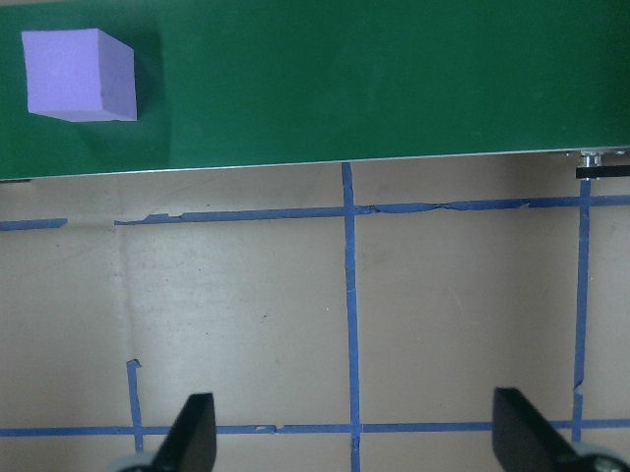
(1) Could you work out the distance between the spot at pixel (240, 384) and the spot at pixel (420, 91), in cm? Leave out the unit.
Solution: 35.7
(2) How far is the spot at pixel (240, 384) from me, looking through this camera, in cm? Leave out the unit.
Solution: 50.5
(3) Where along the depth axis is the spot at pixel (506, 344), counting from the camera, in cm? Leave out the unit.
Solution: 48.5
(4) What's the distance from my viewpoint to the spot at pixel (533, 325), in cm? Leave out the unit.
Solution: 48.2
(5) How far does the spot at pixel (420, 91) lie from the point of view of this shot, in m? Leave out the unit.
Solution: 0.389
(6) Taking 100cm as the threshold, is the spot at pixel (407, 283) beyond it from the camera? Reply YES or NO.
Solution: NO
